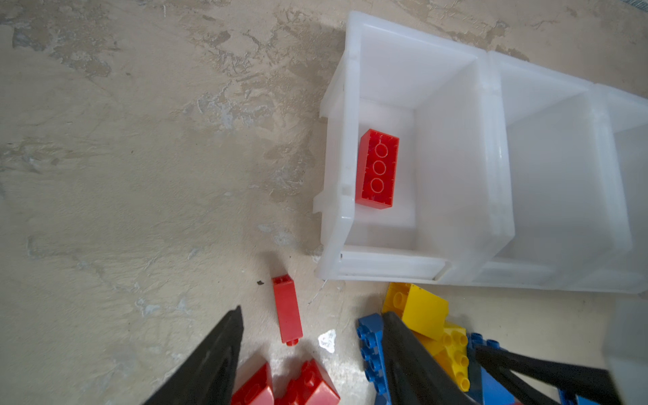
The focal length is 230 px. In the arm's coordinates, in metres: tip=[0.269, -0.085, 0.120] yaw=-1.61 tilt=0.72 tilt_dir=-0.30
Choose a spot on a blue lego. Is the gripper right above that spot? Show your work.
Blue lego: at (370, 329)
Spot straight below the gripper: (288, 295)
Error right in the picture ≈ 0.069 m
Error up in the picture ≈ -0.028 m
Picture right, in the arm's axes = (cos(yaw), sin(yaw)) = (cos(-1.61), sin(-1.61)) = (-0.039, -0.999)
Picture up, in the arm's axes = (-sin(yaw), cos(yaw)) = (0.999, -0.039)
Move = error right * picture right + error up * picture up = 0.069 * (-0.039, -0.999) + (-0.028) * (0.999, -0.039) = (-0.031, -0.068) m
Goal = tip + move = (0.269, -0.085) + (-0.031, -0.068) = (0.238, -0.153) m
Length of the move = sqrt((-0.031)^2 + (-0.068)^2) = 0.075 m
Lined up (within 0.02 m)? 0.075 >= 0.02, so no
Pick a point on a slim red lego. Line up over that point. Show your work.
Slim red lego: at (379, 145)
Spot straight below the gripper: (288, 295)
Error right in the picture ≈ 0.082 m
Error up in the picture ≈ 0.119 m
Picture right, in the arm's axes = (cos(yaw), sin(yaw)) = (cos(-1.61), sin(-1.61)) = (-0.039, -0.999)
Picture up, in the arm's axes = (-sin(yaw), cos(yaw)) = (0.999, -0.039)
Move = error right * picture right + error up * picture up = 0.082 * (-0.039, -0.999) + 0.119 * (0.999, -0.039) = (0.116, -0.087) m
Goal = tip + move = (0.269, -0.085) + (0.116, -0.087) = (0.385, -0.172) m
Length of the move = sqrt(0.116^2 + (-0.087)^2) = 0.145 m
Lined up before the move (within 0.02 m)? 0.145 >= 0.02, so no
